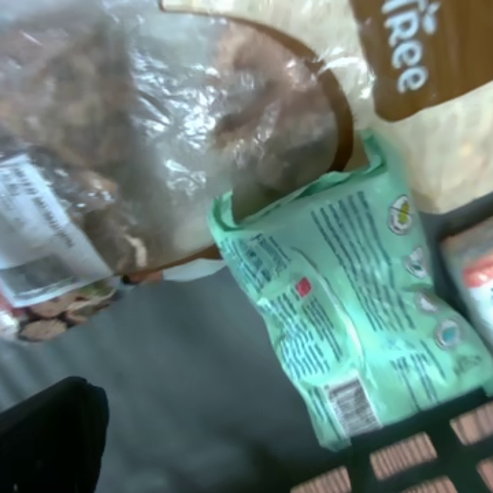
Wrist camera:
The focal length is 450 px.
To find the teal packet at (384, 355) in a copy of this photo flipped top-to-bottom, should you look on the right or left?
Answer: right
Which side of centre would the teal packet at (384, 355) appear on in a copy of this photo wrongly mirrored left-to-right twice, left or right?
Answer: right
